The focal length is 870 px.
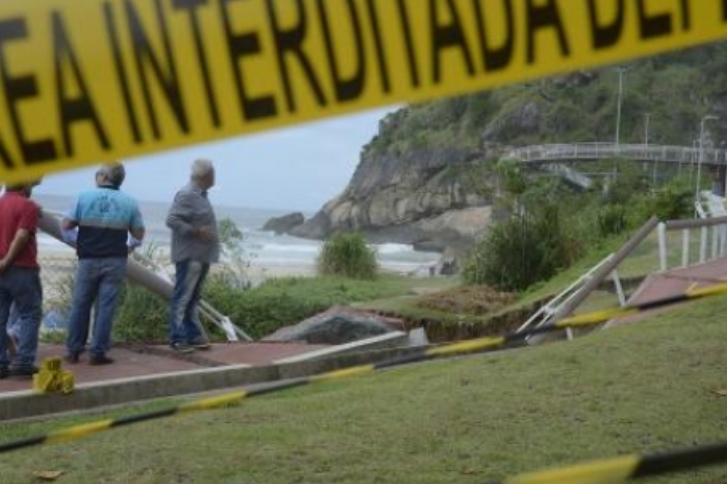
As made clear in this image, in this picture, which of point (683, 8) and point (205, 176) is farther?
point (205, 176)

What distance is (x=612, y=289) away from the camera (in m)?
11.8

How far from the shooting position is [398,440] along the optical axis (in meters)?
4.09

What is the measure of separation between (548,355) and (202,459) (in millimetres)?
2905

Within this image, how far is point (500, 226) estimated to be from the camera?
656 inches

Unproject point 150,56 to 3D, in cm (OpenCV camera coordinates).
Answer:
(-38, -33, 155)

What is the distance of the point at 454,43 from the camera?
165 centimetres

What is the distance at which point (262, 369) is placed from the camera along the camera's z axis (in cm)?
669

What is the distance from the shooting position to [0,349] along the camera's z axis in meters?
6.26

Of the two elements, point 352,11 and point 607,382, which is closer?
point 352,11

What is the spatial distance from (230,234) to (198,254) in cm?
864

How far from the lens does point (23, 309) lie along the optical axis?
6.01 meters

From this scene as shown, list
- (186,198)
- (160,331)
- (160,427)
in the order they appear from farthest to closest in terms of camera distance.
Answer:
(160,331) → (186,198) → (160,427)

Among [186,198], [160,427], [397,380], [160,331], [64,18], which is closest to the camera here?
[64,18]

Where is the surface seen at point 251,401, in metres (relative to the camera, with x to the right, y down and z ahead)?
(-0.68, 0.98, 5.33)

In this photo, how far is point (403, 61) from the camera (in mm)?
1630

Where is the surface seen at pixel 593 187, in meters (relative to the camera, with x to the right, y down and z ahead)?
(10.19, -2.41, 38.46)

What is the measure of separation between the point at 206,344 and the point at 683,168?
60.4m

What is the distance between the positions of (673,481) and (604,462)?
2013mm

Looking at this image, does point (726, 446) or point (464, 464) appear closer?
point (726, 446)

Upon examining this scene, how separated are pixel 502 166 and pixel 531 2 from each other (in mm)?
19362

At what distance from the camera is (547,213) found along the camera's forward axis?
16.9 metres

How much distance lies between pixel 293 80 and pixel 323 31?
11 centimetres
